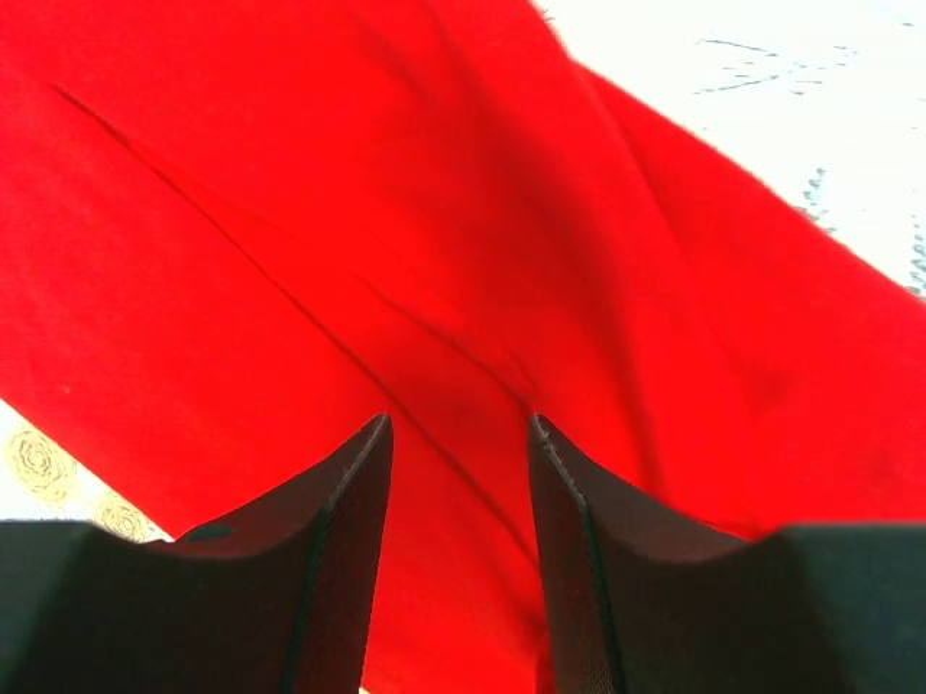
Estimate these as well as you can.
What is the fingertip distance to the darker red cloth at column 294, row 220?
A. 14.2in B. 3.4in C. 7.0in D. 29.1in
B
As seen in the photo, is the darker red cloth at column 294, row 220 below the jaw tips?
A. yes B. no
B
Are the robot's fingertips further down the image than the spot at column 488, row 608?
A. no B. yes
A
